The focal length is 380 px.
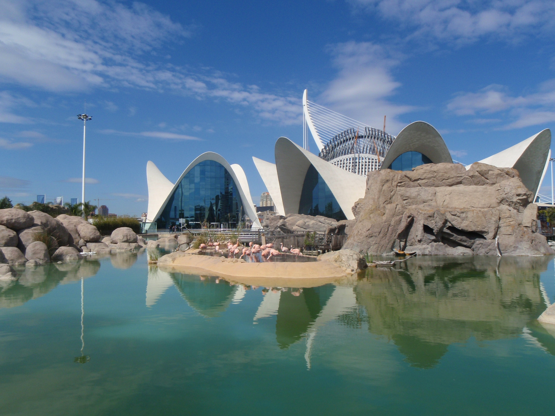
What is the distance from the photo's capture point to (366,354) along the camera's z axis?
5441 mm

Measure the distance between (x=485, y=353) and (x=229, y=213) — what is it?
110ft

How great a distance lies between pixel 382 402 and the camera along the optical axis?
416cm

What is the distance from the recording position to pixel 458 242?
62.8ft

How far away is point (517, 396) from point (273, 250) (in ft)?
32.5

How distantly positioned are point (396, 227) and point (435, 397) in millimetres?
14768

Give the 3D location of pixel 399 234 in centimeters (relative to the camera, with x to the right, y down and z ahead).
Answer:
(595, 127, 1859)

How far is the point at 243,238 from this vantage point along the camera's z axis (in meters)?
24.5

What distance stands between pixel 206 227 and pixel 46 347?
74.2ft

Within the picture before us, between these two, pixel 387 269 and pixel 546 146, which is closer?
pixel 387 269

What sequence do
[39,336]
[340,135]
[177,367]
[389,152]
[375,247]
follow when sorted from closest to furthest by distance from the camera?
[177,367]
[39,336]
[375,247]
[389,152]
[340,135]

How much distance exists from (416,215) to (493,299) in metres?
10.4

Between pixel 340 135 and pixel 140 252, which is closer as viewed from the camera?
pixel 140 252

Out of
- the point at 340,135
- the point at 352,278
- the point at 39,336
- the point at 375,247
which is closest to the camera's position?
the point at 39,336

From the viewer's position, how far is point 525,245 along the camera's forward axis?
57.8ft

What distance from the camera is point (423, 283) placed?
10961 millimetres

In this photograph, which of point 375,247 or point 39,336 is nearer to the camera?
point 39,336

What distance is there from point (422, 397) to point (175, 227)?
3374 cm

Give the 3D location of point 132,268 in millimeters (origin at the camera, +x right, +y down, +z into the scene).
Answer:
(-5591, 2345, 14719)

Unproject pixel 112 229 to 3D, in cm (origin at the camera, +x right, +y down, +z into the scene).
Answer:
(-1269, 168, 2934)

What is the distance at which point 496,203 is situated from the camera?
741 inches

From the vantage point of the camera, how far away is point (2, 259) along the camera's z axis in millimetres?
13344

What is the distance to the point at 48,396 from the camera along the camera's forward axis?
430 cm
